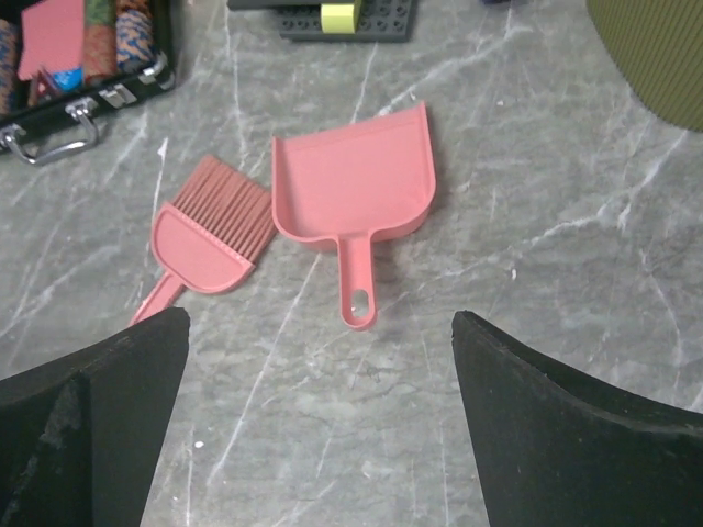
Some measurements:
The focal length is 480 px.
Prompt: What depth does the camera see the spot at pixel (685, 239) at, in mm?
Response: 351 millimetres

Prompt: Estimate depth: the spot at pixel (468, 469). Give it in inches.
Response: 13.5 inches

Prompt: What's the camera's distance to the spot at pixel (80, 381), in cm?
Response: 8.9 centimetres

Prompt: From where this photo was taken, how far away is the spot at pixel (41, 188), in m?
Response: 0.519 metres

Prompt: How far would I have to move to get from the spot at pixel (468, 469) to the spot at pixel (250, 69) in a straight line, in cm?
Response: 42.4 centimetres

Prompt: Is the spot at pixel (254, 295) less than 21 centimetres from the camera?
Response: No

